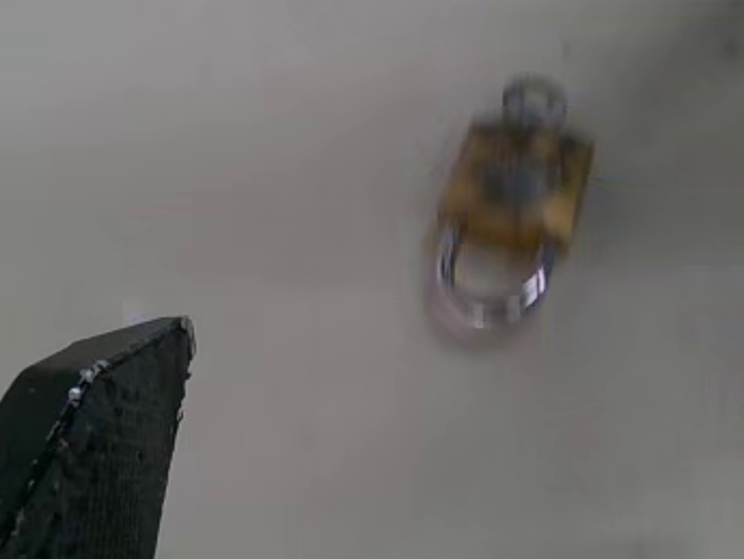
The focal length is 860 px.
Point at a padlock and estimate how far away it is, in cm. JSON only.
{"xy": [518, 186], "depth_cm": 14.3}
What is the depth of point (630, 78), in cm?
15.7
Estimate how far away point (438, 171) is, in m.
0.15
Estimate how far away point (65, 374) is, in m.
0.07
